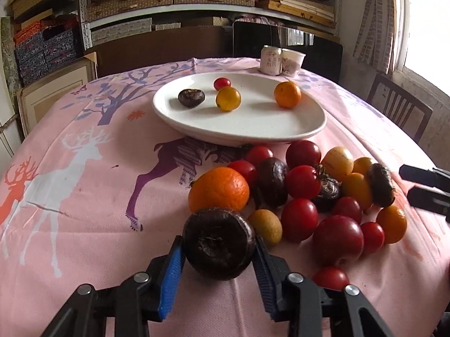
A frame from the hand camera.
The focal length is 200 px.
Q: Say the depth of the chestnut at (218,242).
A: Approximately 11 centimeters.
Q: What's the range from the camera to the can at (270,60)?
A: Approximately 45 centimeters.
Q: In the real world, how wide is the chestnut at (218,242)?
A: Approximately 4 centimeters.
